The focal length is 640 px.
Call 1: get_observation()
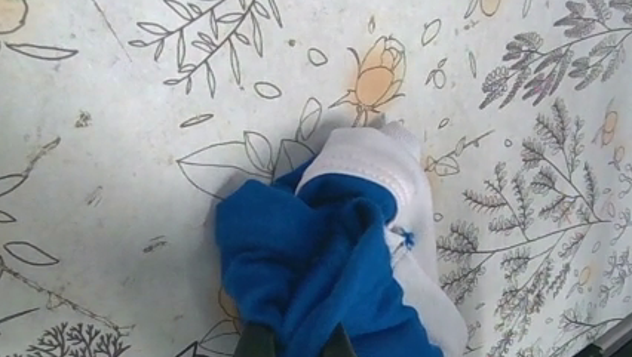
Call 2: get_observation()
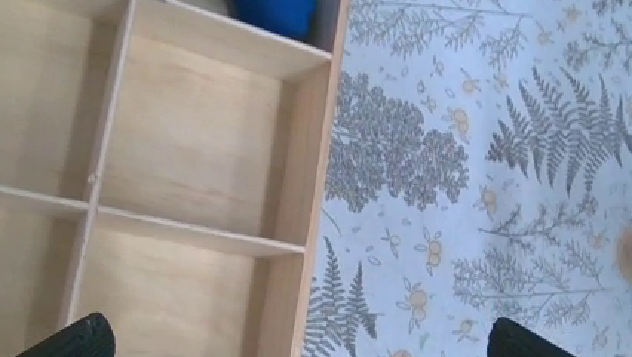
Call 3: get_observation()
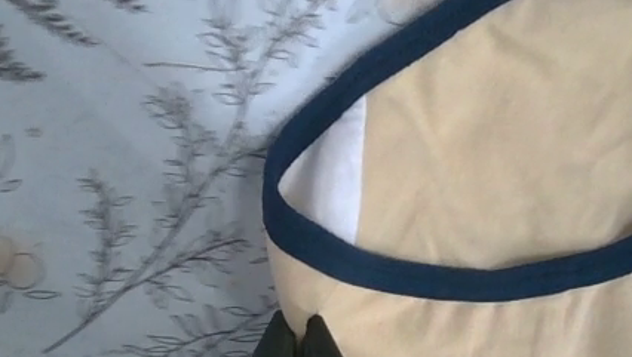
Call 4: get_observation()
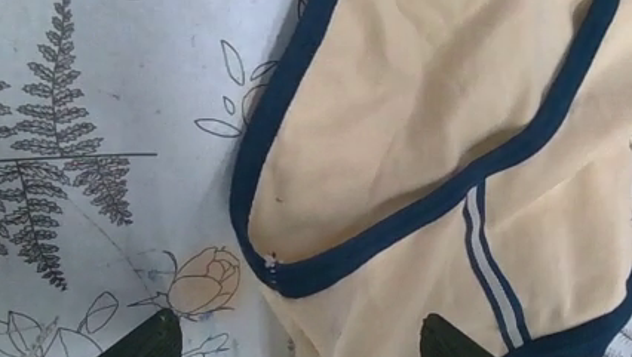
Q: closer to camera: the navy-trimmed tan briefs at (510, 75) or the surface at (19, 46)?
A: surface at (19, 46)
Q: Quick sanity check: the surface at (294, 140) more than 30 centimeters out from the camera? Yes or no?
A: No
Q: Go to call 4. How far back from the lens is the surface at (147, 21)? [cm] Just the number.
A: 13.1
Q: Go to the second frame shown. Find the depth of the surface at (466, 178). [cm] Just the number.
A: 44.6
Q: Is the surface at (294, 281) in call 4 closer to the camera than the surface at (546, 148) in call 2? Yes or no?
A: Yes
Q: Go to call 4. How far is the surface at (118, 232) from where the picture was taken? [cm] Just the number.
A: 13.7
